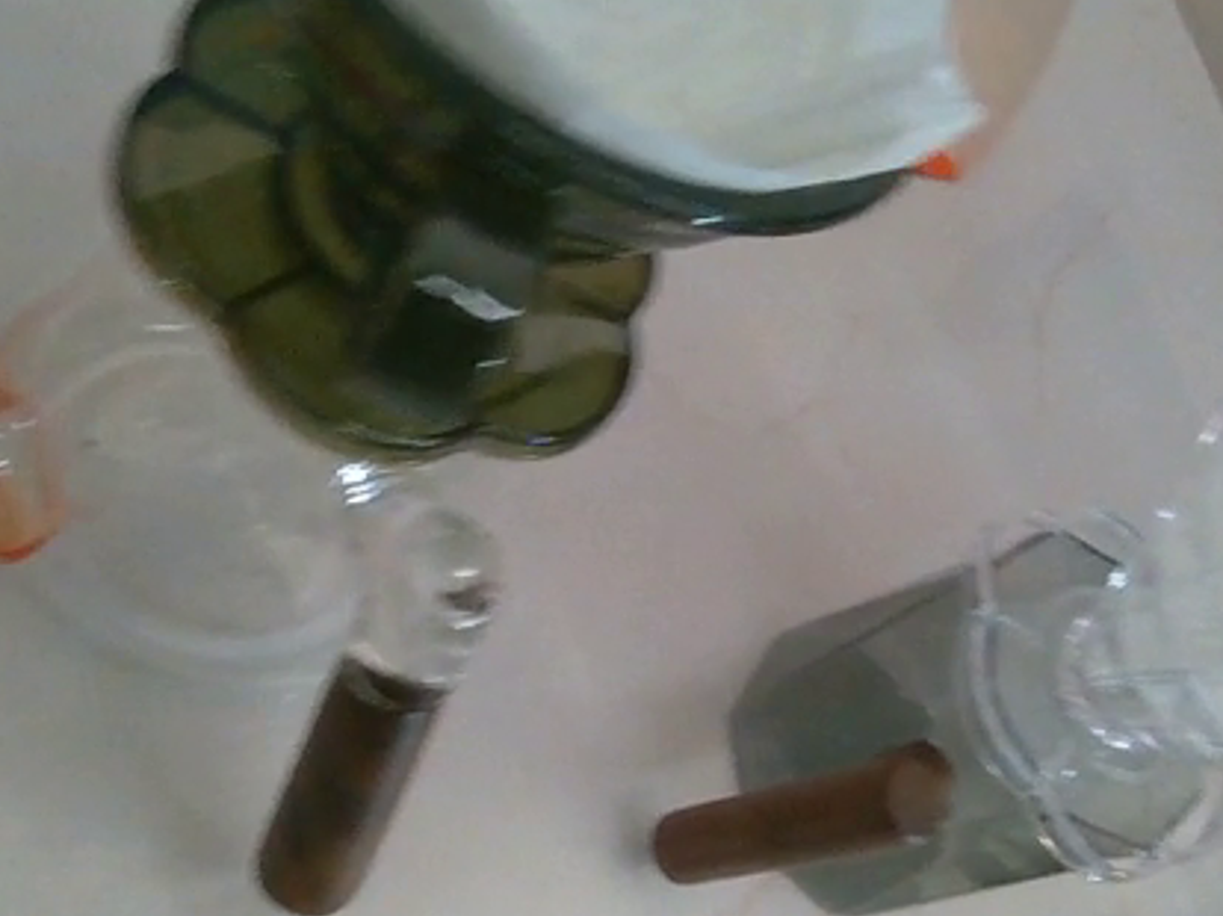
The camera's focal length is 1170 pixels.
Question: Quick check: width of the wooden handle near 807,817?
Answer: 1.8 cm.

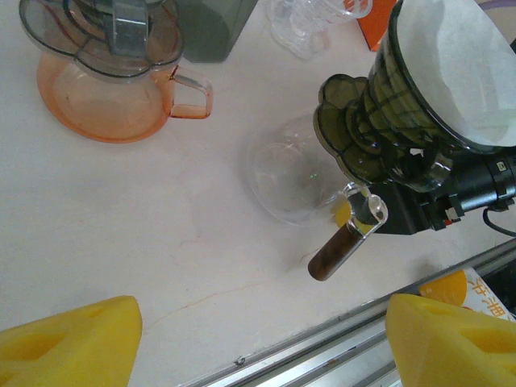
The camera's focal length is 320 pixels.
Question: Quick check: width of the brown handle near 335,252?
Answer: 2.1 cm.

